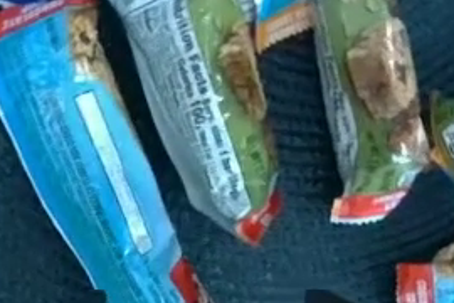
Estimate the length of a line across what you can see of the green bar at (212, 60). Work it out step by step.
Physical size ≈ 3.3 cm
Edge pixels: (144, 93), (251, 43)
Apparent size = √((251 − 144)² + (93 − 43)²) = 118 px
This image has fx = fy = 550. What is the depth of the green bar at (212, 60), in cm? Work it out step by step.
Distance = focal length × physical size ÷ apparent size = 550 × 3.3 ÷ 118 = 15.4 cm
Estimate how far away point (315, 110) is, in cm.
19.0
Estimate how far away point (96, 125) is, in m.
0.14
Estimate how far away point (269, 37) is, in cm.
17.6
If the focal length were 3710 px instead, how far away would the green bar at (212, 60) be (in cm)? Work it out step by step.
Distance = focal length × physical size ÷ apparent size = 3710 × 3.3 ÷ 118 = 103.8 cm
